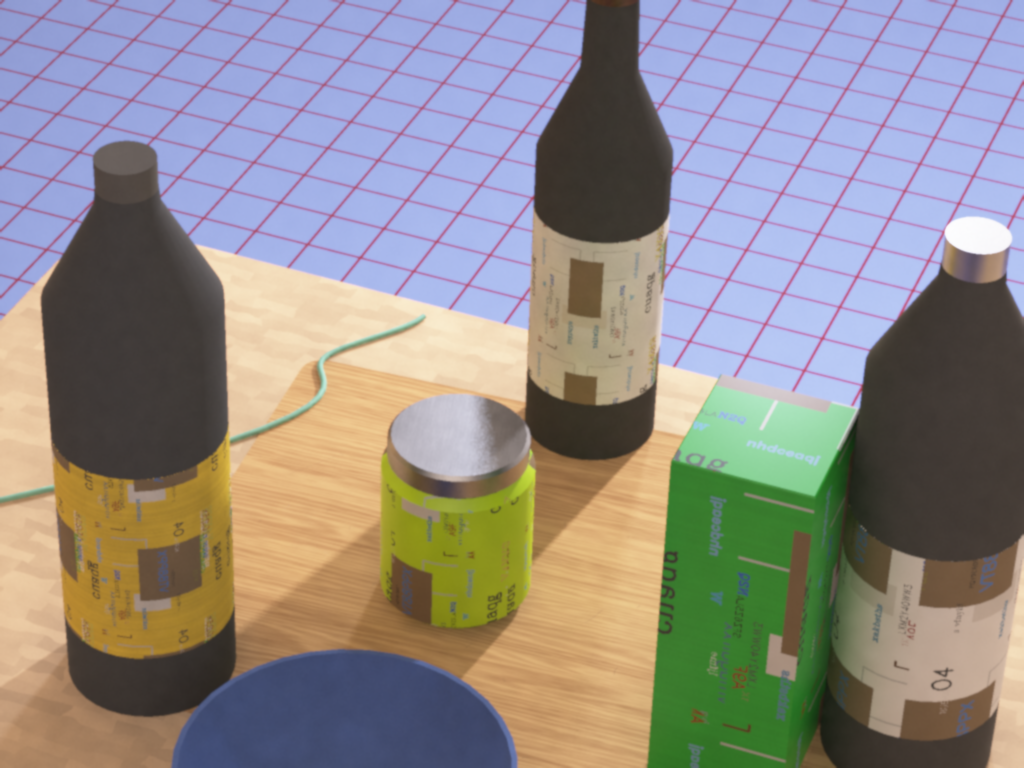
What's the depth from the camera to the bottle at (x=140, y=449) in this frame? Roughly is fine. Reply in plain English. It's roughly 1.4 meters from the lens.
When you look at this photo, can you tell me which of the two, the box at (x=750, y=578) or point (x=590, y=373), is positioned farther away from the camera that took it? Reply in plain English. Point (x=590, y=373).
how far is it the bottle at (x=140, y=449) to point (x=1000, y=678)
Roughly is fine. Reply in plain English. Best guess: 0.4 meters.
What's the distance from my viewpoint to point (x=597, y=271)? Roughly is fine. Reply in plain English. That's 1.7 meters.
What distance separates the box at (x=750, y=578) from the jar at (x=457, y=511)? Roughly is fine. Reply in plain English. About 0.2 meters.
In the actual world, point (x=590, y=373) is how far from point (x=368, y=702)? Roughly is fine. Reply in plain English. roughly 0.3 meters
